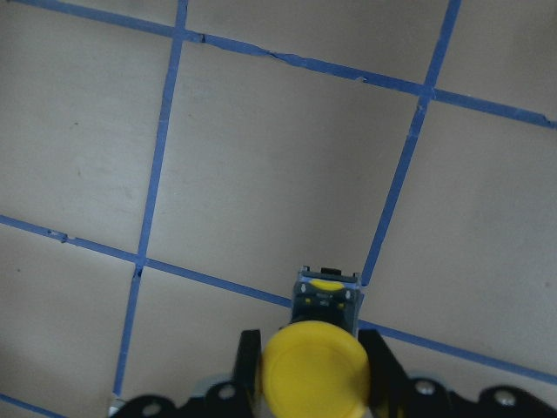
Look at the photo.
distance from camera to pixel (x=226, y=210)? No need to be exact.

16 inches

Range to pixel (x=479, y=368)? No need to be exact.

16 inches

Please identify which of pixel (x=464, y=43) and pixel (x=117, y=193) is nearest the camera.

pixel (x=464, y=43)

